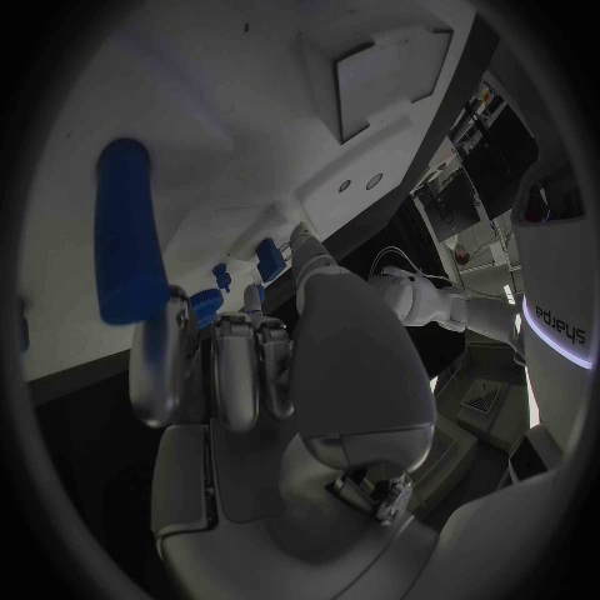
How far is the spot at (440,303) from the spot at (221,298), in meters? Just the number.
0.533
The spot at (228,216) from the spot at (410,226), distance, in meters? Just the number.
1.469
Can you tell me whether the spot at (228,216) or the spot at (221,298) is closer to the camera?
spot at (228,216)
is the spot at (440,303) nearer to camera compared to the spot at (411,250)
Yep.
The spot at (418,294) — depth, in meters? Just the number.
0.349
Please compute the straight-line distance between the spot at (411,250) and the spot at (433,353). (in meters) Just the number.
0.682
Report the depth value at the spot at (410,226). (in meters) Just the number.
1.122
